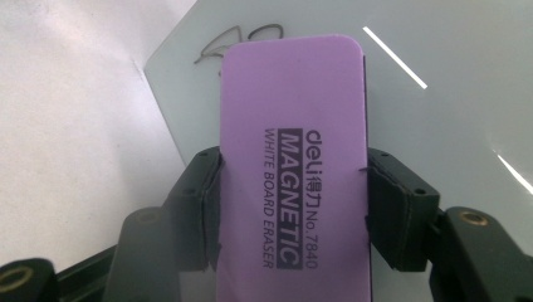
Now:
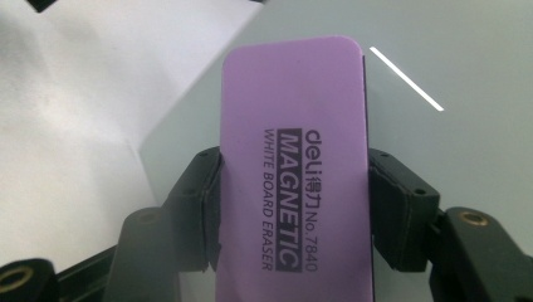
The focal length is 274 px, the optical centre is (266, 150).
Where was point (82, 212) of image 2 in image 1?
[89, 113]
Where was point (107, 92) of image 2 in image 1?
[110, 13]
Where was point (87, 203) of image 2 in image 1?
[93, 106]
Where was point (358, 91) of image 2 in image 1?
moved
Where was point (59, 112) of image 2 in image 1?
[61, 23]
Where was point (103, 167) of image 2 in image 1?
[109, 78]
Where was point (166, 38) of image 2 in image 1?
out of view
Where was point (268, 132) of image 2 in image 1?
moved
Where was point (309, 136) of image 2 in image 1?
moved
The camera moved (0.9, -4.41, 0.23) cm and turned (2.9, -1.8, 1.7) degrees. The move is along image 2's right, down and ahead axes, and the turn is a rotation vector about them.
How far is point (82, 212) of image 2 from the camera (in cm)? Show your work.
In image 1: (89, 113)
Lens distortion: small
With the camera's turn undone = (89, 113) rotated by (-2.9, 1.8, -1.7) degrees = (101, 133)
Disparity in y = 133 - 212 = -79 px
Pixels from centre = 133 - 150 = -17 px
Depth = (focal length * move down - pixels from centre * move ahead) / disparity = (274 * (-4.41) - (-17) * 0.23) / (-79) = (-1208.34 - (-3.91)) / (-79) = -1204.43 / (-79) = 15.2 cm
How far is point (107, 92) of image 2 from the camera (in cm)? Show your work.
In image 1: (110, 13)
Lens distortion: small
With the camera's turn undone = (110, 13) rotated by (-2.9, 1.8, -1.7) degrees = (121, 36)
Disparity in y = 36 - 92 = -56 px
Pixels from centre = 36 - 150 = -114 px
Depth = (focal length * move down - pixels from centre * move ahead) / disparity = (274 * (-4.41) - (-114) * 0.23) / (-56) = (-1208.34 - (-26.22)) / (-56) = -1182.12 / (-56) = 21.1 cm
